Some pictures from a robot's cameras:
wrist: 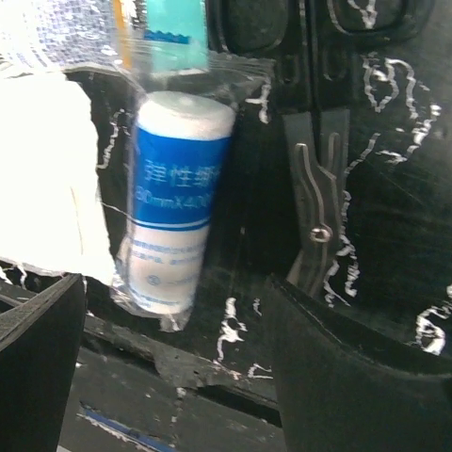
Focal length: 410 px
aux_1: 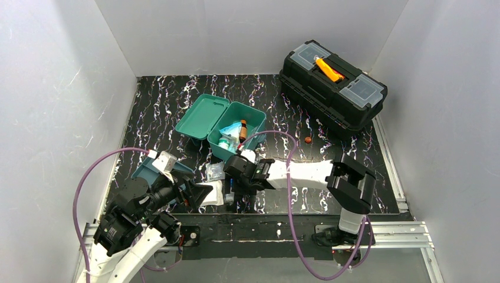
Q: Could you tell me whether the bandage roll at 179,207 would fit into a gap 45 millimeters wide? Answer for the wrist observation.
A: Yes
